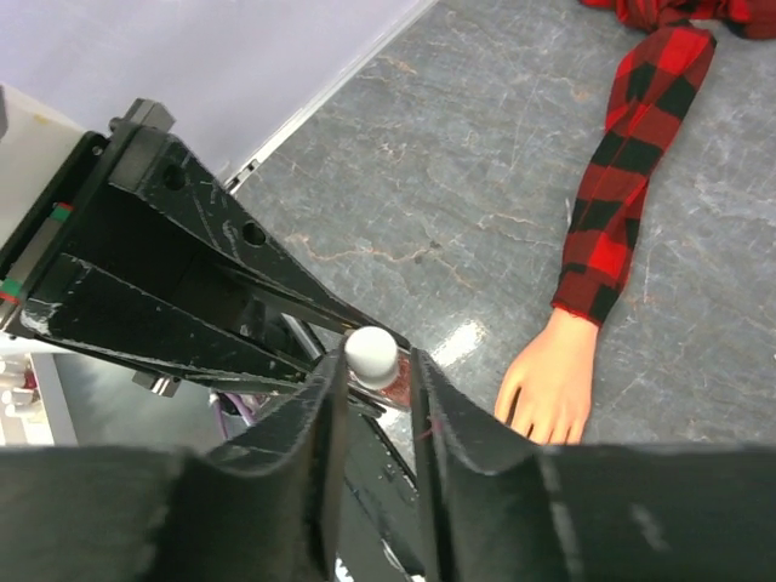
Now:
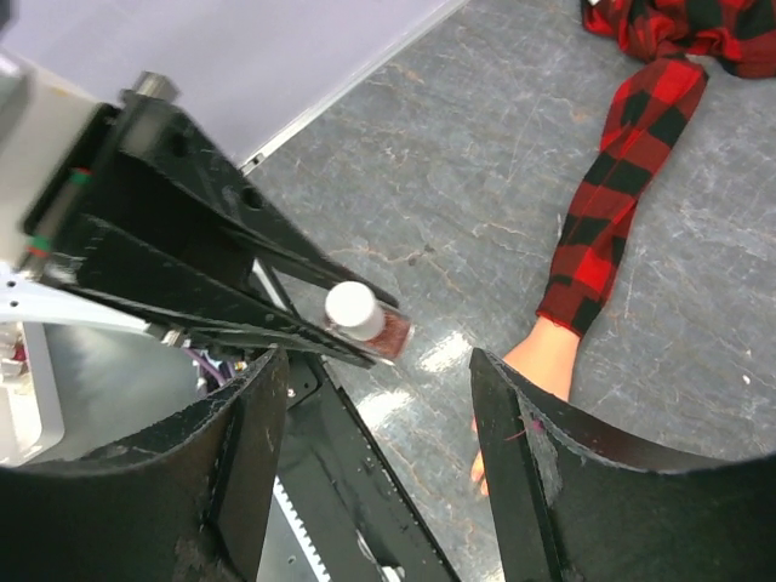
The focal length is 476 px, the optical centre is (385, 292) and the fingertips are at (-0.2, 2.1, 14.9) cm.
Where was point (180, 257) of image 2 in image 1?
[171, 300]
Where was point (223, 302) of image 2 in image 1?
[220, 350]
